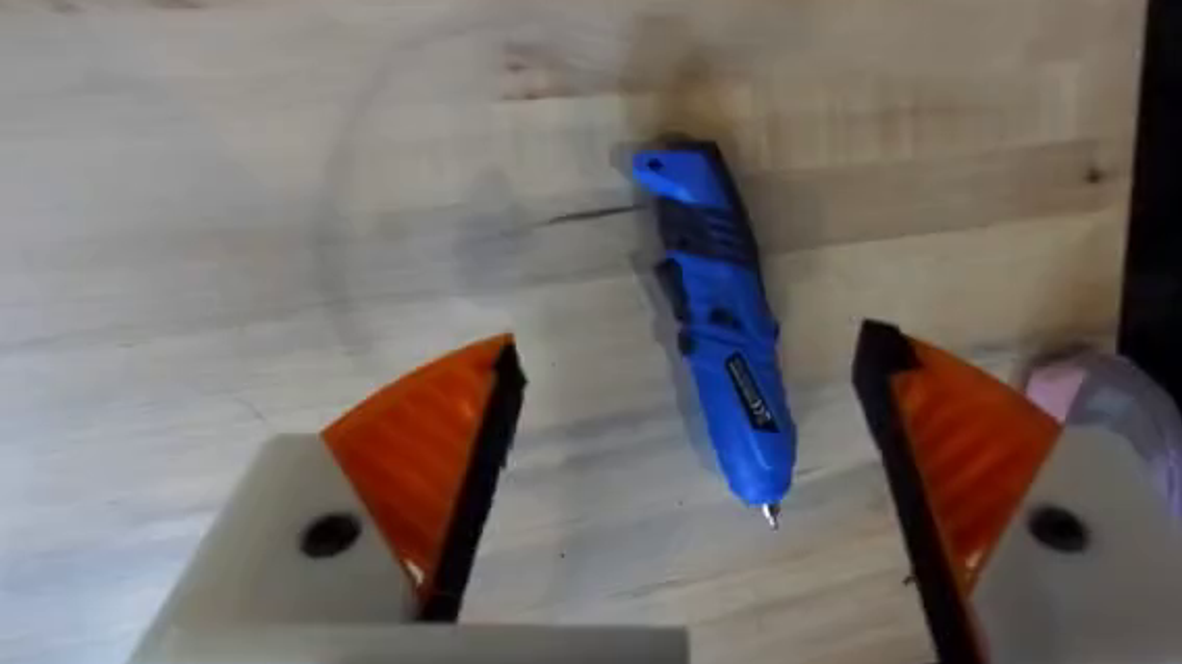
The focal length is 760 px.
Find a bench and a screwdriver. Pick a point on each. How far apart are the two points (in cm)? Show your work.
Bench: pixel (248, 152), depth ≈ 34.0 cm
Screwdriver: pixel (710, 325), depth ≈ 38.2 cm
Gap in the image plane ≈ 22.2 cm
Depth gap = 38.2 − 34.0 = 4.2 cm
Total distance = √(gap in the image plane² + depth gap²) = √(22.2² + 4.2²) = 22.6 cm
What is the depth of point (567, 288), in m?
0.393
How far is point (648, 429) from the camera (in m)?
0.421
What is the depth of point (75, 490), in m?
0.345
